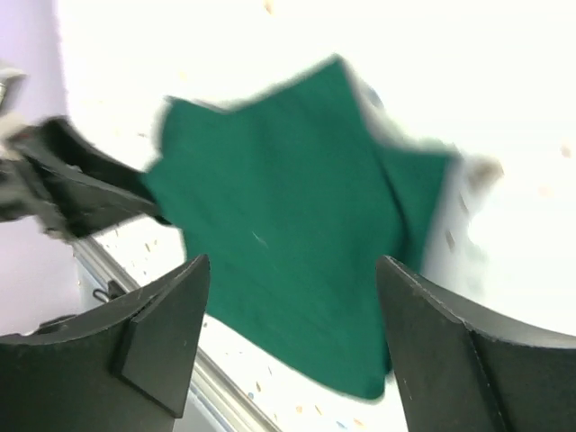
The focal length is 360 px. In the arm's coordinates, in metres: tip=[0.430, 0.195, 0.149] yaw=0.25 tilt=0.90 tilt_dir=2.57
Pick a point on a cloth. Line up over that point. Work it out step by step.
Cloth: at (279, 207)
Spot straight below the gripper: (408, 213)
Gap right in the picture ≈ -0.095 m
Gap up in the picture ≈ -0.006 m
Picture right, in the arm's axes = (cos(yaw), sin(yaw)) = (cos(0.25), sin(0.25)) = (0.969, 0.247)
Picture up, in the arm's axes = (-sin(yaw), cos(yaw)) = (-0.247, 0.969)
Move = gap right × picture right + gap up × picture up = -0.095 × (0.969, 0.247) + (-0.006) × (-0.247, 0.969) = (-0.091, -0.029) m
Target = tip + move = (0.430, 0.195) + (-0.091, -0.029) = (0.339, 0.166) m
Distance to move = √((-0.091)² + (-0.029)²) = 0.096 m
Lined up before moving (within 0.02 m)? 0.096 ≥ 0.02, so no
